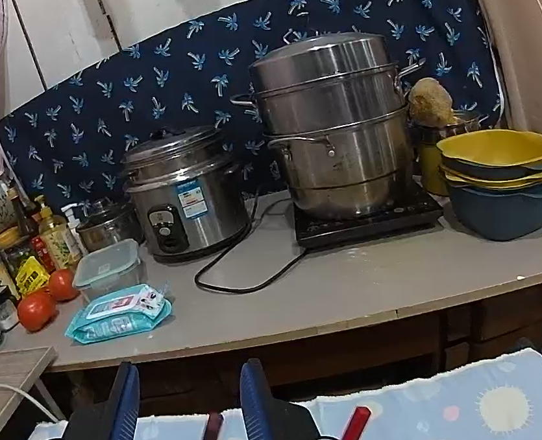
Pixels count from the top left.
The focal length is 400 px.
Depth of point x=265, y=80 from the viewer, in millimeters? Approximately 709 mm
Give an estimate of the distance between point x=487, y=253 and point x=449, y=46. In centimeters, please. Approximately 56.1 cm
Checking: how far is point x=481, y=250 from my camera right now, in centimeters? Approximately 61.4 cm
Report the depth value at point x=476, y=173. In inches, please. Approximately 23.3 in
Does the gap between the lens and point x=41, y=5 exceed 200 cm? Nope
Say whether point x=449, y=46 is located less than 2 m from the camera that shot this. Yep
